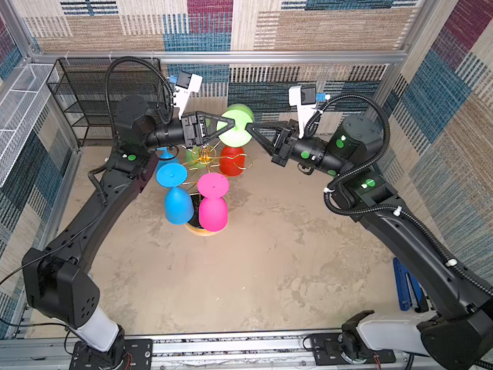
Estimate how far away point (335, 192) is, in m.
0.52
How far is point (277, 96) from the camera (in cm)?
112.0
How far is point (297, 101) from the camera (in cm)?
53.0
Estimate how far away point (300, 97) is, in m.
0.53
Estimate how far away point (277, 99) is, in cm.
113.1
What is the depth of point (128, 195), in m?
0.54
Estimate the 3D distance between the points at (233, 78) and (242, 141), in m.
0.53
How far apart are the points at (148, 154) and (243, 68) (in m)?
0.60
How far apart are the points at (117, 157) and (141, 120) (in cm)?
9.7
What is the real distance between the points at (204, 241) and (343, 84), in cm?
75.1
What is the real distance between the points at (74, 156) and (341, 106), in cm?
110.3
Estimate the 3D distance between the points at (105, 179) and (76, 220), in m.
0.09
